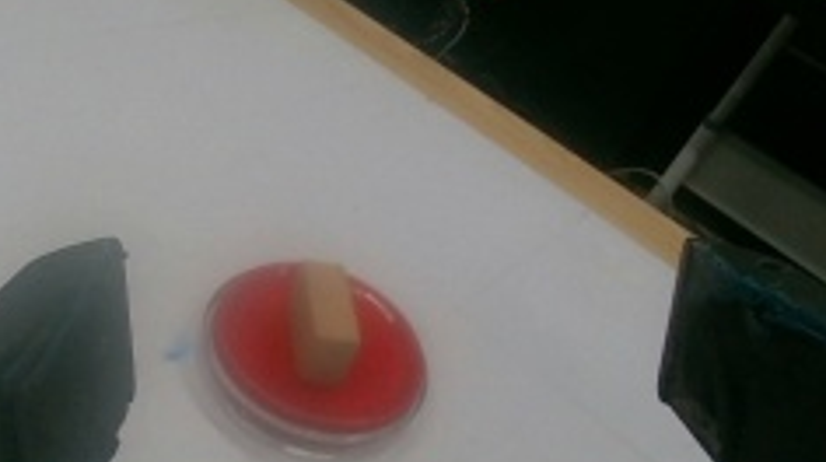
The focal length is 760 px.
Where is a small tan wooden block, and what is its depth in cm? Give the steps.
Location: (327, 323)
Endpoints: (325, 264), (325, 383)
Apparent size = 383 - 264 = 119 px
Actual size ≈ 4.0 cm
Depth = focal length · actual size / apparent size = 760 · 4.0 / 119 = 25.5 cm
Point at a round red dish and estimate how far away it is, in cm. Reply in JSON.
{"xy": [337, 414], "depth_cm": 24.0}
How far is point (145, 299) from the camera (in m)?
0.27
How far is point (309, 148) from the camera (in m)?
0.39
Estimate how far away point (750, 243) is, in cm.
166.9
